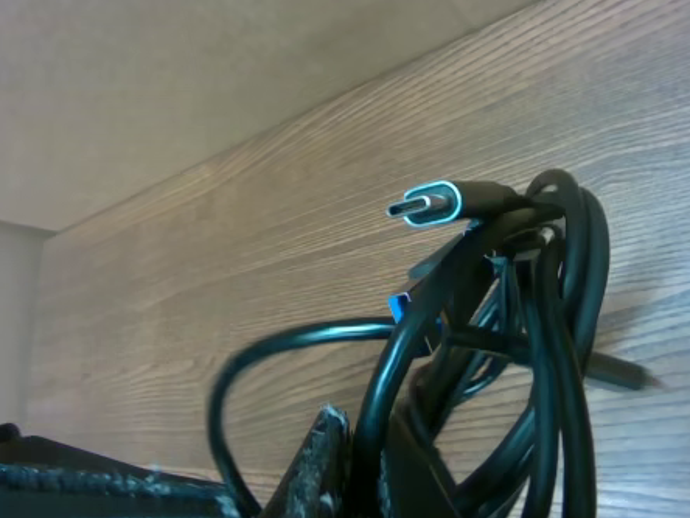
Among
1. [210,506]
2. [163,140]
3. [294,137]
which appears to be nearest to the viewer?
[210,506]

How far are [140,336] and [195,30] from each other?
42.4 centimetres

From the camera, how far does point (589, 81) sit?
0.371m

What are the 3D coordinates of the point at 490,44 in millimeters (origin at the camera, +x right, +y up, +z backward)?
(127, 188, -430)

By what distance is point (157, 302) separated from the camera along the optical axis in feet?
2.251

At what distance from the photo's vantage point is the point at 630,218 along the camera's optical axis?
13.26 inches

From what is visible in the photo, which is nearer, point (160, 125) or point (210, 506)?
point (210, 506)

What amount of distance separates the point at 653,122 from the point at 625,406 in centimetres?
19.6

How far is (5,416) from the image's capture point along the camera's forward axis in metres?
0.880

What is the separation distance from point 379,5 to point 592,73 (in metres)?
0.180

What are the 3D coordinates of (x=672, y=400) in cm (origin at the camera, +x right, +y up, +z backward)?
(20.6, -8.9, -30.5)

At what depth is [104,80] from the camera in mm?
505

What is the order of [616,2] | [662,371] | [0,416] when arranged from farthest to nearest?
[0,416]
[616,2]
[662,371]

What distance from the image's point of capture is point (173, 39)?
452 mm

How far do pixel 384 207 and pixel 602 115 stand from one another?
19.9 centimetres

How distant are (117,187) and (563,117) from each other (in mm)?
617

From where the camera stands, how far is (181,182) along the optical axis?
701mm

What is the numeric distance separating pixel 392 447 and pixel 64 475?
12.5 centimetres

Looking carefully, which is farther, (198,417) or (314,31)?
(198,417)

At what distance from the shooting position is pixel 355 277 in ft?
1.581

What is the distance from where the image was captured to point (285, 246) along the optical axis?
1.805 ft

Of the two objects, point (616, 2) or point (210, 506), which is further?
point (616, 2)

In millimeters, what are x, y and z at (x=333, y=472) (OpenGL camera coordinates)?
(-2, -29, -70)
